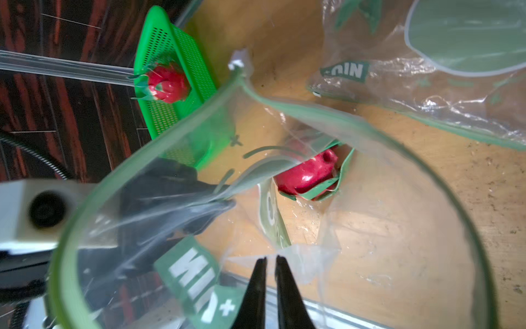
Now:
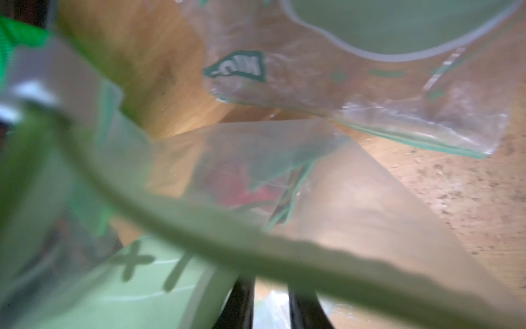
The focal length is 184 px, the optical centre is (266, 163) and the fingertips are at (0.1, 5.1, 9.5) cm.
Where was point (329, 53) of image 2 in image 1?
[421, 67]
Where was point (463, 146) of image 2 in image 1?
[509, 139]
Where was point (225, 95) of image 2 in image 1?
[322, 90]
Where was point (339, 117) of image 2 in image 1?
[416, 112]
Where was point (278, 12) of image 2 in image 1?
[390, 40]
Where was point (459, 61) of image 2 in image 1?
[512, 79]
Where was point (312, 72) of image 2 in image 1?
[404, 79]
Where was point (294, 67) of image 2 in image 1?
[390, 74]
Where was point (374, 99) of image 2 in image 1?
[447, 101]
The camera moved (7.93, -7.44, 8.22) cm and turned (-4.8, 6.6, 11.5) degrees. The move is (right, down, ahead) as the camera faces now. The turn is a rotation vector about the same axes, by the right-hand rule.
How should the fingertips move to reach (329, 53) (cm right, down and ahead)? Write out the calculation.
Match in image 1: (421, 67)
Lens distortion: small
Without the rotation = (421, 67) rotated by (4.8, -6.6, -11.5) degrees = (373, 29)
Shift in x = 373 - 329 = 44 px
Pixels from centre = 373 - 266 = 107 px
Depth = (focal length * move right - pixels from centre * move ahead) / shift = (184 * 7.93 - 107 * 8.22) / 44 = (1459.12 - 879.54) / 44 = 579.58 / 44 = 13.2 cm
Right of the camera: about 4.5 cm
Down from the camera: about -7.4 cm
From the fingertips = (right, down, depth) - fingertips = (4.5, -7.4, 13.2) - (0.1, 5.1, 9.5) = (4.4, -12.5, 3.7) cm
Would closing now pinch that exact spot? no
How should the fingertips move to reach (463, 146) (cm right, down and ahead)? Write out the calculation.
Match in image 1: (509, 139)
Lens distortion: small
Without the rotation = (509, 139) rotated by (4.8, -6.6, -11.5) degrees = (453, 86)
Shift in y = 86 - 146 = -60 px
Pixels from centre = 86 - 163 = -77 px
Depth = (focal length * move down - pixels from centre * move ahead) / shift = (184 * (-7.44) - (-77) * 8.22) / (-60) = (-1368.96 - (-632.94)) / (-60) = -736.02 / (-60) = 12.3 cm
Right of the camera = (x - centre x) * depth / focal length = (463 - 266) * 12.3 / 184 = 13.2 cm
Down from the camera = (y - centre y) * depth / focal length = (146 - 163) * 12.3 / 184 = -1.1 cm
From the fingertips = (right, down, depth) - fingertips = (13.2, -1.1, 12.3) - (0.1, 5.1, 9.5) = (13.1, -6.2, 2.8) cm
Would closing now pinch that exact spot? no
